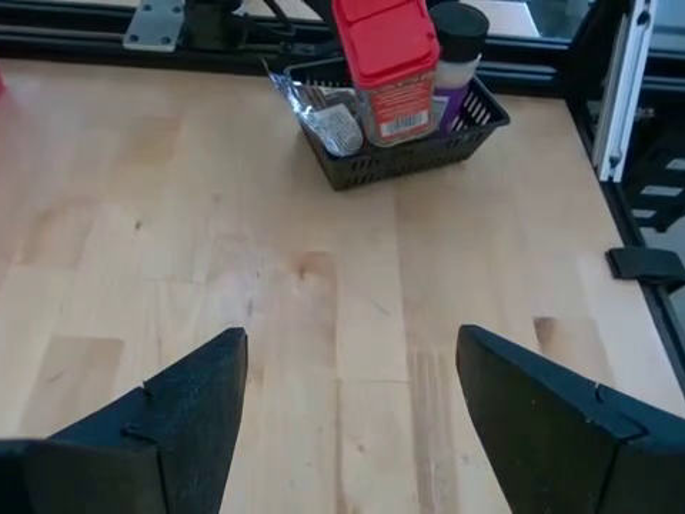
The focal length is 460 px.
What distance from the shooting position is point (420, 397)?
0.969 feet

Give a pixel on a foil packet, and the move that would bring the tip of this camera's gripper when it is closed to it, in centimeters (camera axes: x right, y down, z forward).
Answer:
[331, 126], offset (-1.0, -11.8, 23.8)

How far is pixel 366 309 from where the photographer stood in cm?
32.5

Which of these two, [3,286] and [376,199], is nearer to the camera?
[3,286]

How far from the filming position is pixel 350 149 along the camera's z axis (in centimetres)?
34.9

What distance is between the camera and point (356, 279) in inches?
13.28

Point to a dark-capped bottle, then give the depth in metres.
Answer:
[460,44], 0.321 metres

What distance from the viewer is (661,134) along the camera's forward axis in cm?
51.3

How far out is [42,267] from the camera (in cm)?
31.1

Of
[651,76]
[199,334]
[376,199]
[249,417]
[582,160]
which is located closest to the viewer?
[249,417]

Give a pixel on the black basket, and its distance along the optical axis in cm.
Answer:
(417, 143), 36.2 cm

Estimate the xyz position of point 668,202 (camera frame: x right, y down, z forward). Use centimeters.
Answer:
(39.7, -6.7, 59.4)

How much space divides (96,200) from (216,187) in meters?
0.094

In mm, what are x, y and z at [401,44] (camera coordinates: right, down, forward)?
(34, -125, 276)

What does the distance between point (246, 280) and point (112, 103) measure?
0.228 m

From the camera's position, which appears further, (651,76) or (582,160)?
(651,76)

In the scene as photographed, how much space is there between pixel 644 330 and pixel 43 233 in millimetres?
443

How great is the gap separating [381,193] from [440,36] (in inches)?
4.84

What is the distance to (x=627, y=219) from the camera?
1.319 feet

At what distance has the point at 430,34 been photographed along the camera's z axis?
0.278 metres
